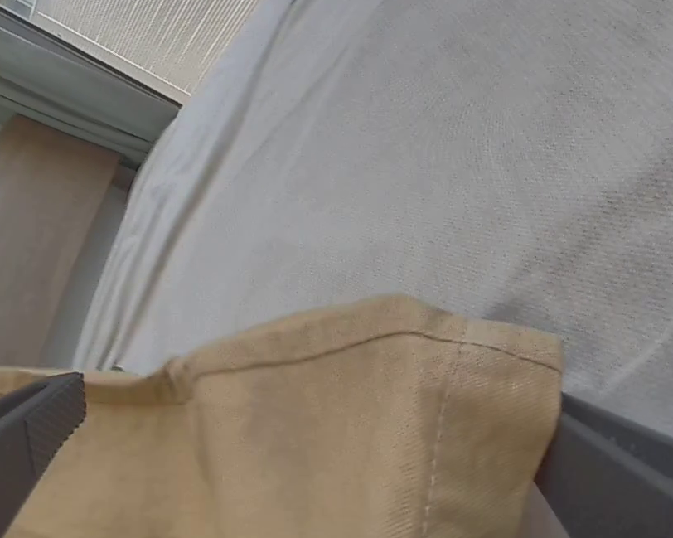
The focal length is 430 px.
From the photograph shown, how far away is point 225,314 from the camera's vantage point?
1.160 ft

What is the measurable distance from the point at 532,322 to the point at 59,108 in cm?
138.5

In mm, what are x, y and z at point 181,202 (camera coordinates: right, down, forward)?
(-237, -96, 628)

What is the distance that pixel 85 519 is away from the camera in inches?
7.11

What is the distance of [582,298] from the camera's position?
0.131 meters

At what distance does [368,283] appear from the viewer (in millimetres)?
223

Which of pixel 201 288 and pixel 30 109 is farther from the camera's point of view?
pixel 30 109

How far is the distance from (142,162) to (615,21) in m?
1.415

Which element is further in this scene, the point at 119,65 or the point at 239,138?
the point at 119,65

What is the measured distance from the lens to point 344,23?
14.42 inches

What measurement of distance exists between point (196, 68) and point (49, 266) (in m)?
0.719

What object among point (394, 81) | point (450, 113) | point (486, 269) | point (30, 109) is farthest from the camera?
point (30, 109)

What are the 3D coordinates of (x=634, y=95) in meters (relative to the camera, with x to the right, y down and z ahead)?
(0.108, -0.055, 0.128)

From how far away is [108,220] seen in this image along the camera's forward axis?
1271mm

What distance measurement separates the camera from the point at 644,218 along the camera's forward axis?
0.120 meters

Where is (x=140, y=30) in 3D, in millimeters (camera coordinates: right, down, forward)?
(-573, -681, 1040)

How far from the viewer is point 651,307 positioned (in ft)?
0.367

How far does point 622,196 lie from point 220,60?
1.027 meters

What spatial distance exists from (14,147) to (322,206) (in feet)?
4.147

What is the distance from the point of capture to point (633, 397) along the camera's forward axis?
0.110 metres

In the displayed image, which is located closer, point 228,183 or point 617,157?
point 617,157

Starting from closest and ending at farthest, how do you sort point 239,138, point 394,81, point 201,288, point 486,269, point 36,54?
point 486,269, point 394,81, point 201,288, point 239,138, point 36,54

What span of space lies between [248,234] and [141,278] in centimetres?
37.7
